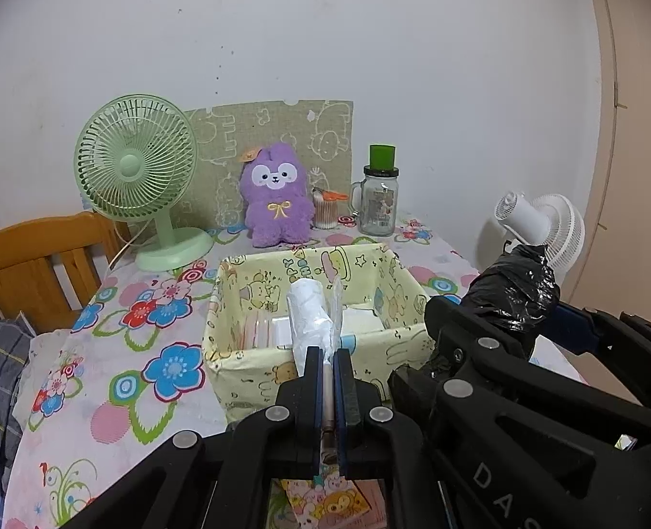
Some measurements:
(1) Compute the norm of the vector from the spot at <561, 356> to the spot at <307, 232>. (Unit: cm)
Solution: 49.9 centimeters
(2) Find the distance between the spot at <277, 295> and the camera. (Unit: cm)
Solution: 34.9 centimeters
(3) what is distance of the spot at <307, 396> to the camera
(Unit: cm)
Solution: 8.3 centimeters
(4) In terms of distance from the camera, by what margin does the spot at <422, 246> exceed the spot at <561, 356>? (Unit: cm)
Solution: 27.8 centimeters
(5) I'd like the distance from the camera to the spot at <488, 477>. (Unit: cm)
Solution: 3.9 centimeters
(6) the depth at the spot at <124, 283>? (Unit: cm)
Solution: 45.8 centimeters
(7) For this image, determine the depth of the spot at <307, 232>. (Unit: cm)
Solution: 58.6 centimeters
(8) Could you work out the distance between the spot at <277, 295> and the spot at <488, 477>? (Unit: cm)
Solution: 32.3 centimeters
